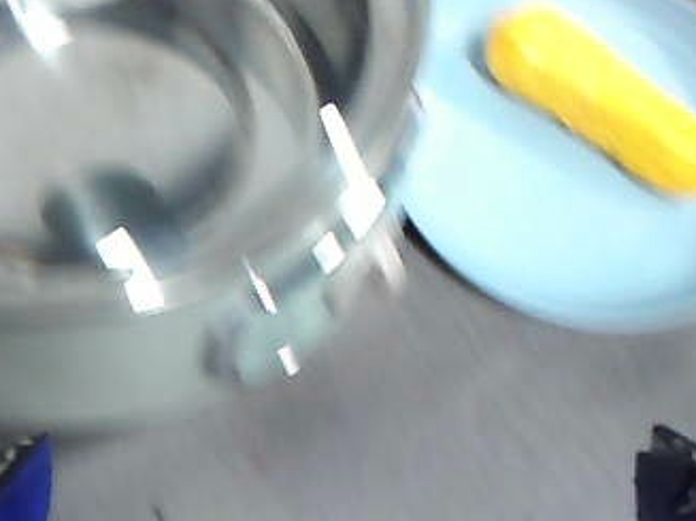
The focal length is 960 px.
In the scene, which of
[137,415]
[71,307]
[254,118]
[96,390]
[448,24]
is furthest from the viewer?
[448,24]

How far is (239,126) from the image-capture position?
417mm

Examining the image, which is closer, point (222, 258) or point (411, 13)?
point (222, 258)

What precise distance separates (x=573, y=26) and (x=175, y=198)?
20.3 centimetres

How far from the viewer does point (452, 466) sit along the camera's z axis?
1.308 ft

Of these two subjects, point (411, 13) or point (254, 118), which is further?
point (254, 118)

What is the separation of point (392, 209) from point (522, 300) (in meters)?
0.118

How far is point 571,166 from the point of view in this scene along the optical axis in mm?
457

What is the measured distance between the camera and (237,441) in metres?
0.392

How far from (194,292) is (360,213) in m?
0.060

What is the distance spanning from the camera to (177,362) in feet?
1.036

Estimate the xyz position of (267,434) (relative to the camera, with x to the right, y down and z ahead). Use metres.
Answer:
(-0.033, 0.072, 0.395)

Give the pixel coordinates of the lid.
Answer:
[60, 11]

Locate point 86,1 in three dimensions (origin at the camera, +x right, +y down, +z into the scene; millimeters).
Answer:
(-76, -76, 282)

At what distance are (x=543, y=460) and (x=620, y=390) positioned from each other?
5.0cm

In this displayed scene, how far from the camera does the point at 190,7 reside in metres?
0.410

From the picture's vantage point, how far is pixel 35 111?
40.6cm

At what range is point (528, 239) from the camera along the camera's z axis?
440 millimetres
